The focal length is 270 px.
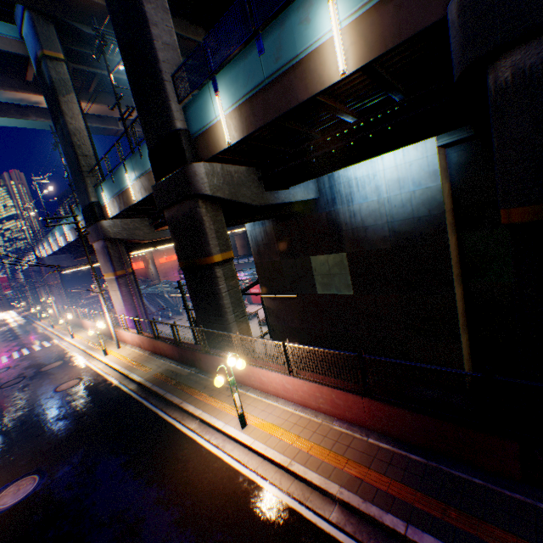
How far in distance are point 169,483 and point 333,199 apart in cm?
1660

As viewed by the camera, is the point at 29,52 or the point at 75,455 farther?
the point at 29,52

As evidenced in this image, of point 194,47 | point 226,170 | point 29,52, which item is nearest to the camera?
point 226,170

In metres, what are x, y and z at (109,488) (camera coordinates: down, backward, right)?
(6.07, -7.60, -4.55)

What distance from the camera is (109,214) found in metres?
21.1

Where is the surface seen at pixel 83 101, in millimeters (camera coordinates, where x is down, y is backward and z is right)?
(-18278, -29172, -20192)

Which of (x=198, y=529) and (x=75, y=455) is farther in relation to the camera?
(x=75, y=455)

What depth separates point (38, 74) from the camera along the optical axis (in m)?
21.4

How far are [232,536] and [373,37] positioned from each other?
11902mm

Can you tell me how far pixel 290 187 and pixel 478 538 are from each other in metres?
15.5

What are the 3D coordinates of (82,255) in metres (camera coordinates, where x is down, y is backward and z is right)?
(-2.47, -42.75, -29.72)

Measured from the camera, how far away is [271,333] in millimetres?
27203

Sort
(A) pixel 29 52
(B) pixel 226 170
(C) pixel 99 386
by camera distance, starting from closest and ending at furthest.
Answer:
1. (B) pixel 226 170
2. (C) pixel 99 386
3. (A) pixel 29 52

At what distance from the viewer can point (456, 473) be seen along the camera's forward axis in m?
5.66

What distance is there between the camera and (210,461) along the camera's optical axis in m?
7.70

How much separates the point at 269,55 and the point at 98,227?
19.1 m

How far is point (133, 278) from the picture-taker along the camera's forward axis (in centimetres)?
2348

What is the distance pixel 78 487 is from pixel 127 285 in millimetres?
17352

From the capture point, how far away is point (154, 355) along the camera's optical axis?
1616cm

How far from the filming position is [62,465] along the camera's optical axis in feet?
29.4

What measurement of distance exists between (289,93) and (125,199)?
14.7 m

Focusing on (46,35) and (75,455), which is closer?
(75,455)

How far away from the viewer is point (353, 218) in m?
17.6
